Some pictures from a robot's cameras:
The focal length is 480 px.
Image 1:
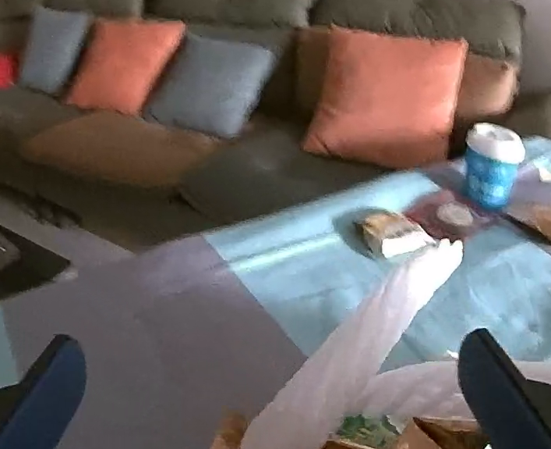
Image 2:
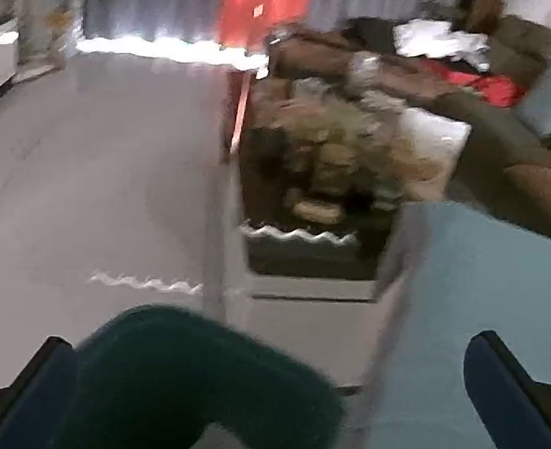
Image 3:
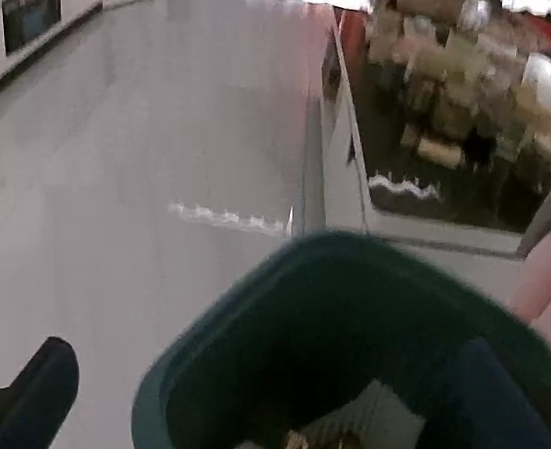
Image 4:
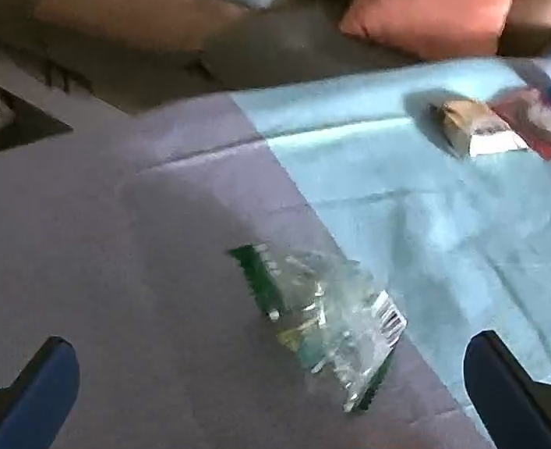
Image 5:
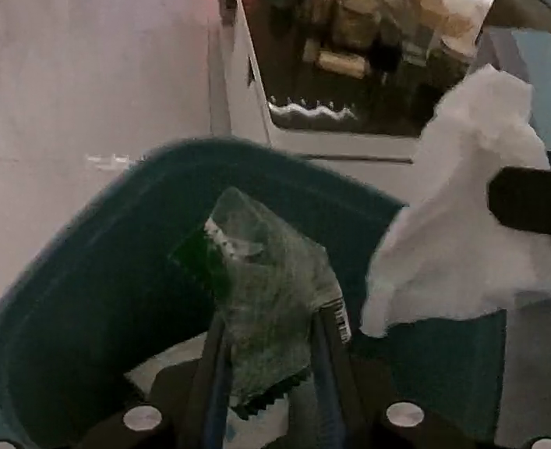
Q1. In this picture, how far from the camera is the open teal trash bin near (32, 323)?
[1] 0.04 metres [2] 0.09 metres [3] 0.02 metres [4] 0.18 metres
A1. 4

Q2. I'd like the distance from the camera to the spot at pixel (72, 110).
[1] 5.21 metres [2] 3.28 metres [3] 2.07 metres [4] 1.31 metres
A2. 4

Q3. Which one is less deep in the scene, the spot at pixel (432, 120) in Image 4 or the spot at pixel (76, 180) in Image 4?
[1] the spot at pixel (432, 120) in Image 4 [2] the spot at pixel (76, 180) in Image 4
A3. 2

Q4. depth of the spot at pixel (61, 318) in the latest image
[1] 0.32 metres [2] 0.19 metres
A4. 2

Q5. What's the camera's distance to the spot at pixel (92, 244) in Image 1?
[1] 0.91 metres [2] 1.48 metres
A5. 2

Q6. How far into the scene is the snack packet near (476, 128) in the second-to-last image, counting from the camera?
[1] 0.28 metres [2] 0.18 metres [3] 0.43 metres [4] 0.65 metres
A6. 1

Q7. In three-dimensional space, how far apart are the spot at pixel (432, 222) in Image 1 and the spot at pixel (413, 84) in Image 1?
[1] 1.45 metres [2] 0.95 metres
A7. 2

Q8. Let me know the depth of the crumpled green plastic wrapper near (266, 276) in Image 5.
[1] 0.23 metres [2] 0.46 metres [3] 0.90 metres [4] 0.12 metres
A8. 4

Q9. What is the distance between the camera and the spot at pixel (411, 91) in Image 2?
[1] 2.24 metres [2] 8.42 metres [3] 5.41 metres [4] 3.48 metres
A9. 1

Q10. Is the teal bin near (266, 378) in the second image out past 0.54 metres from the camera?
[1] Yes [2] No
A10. 2

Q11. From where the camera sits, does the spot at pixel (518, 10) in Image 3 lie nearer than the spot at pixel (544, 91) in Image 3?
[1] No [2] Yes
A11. 1

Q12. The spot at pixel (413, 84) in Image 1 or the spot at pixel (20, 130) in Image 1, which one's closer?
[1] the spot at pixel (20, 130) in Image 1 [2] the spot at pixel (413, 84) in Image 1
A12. 2

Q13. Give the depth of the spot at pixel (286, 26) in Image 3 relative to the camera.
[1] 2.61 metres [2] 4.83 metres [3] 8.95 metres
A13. 1

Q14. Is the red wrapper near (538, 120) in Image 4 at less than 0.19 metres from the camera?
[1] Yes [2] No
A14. 2

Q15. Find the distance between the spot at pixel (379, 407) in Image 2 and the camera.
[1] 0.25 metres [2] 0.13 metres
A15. 1

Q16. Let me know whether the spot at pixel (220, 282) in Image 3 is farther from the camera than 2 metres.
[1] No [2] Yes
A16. 1

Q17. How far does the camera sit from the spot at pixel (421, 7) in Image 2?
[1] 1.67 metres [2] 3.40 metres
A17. 2

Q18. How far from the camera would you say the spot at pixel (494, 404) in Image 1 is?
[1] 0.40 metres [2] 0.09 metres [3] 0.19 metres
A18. 2

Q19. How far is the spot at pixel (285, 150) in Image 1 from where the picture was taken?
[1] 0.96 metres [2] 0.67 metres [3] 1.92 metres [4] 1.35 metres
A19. 4

